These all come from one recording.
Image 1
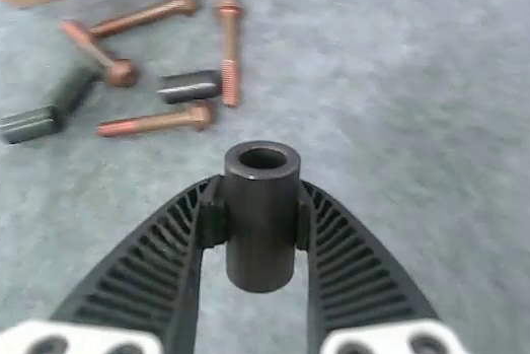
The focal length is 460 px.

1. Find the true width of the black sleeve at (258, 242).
1.9 cm
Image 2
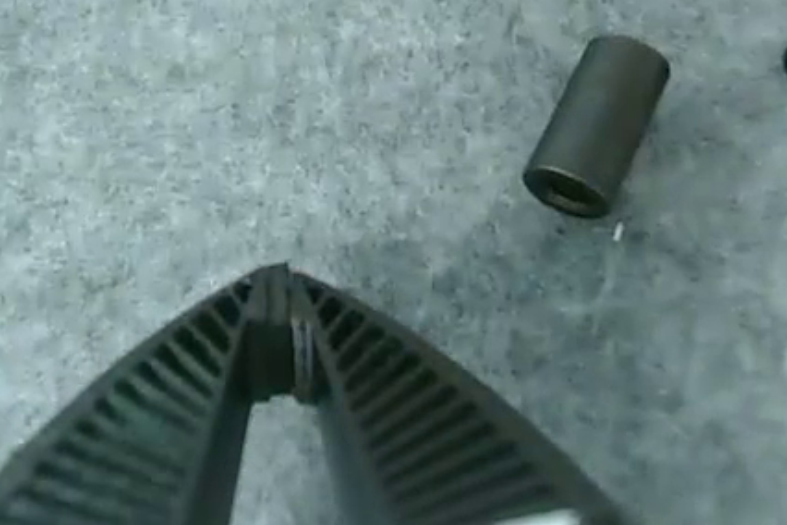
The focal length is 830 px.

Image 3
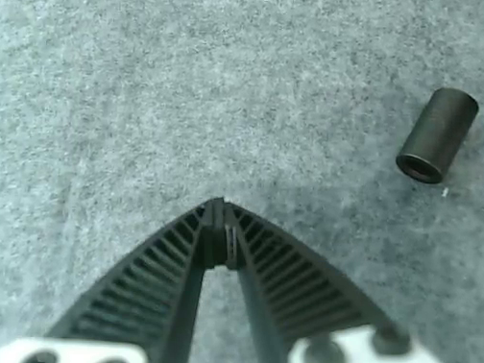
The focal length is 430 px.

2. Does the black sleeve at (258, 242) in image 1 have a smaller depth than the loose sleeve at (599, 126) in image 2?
Yes
